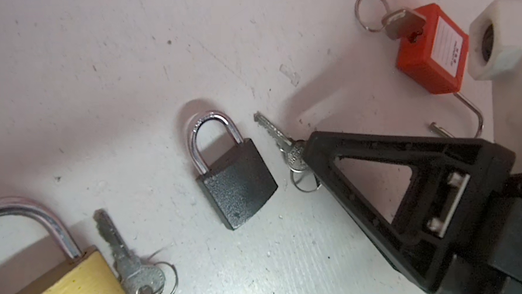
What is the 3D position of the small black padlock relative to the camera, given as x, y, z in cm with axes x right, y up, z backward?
-1.5, -0.8, -18.3
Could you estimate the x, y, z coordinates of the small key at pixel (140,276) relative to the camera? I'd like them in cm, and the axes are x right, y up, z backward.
-5.6, -4.5, -16.9
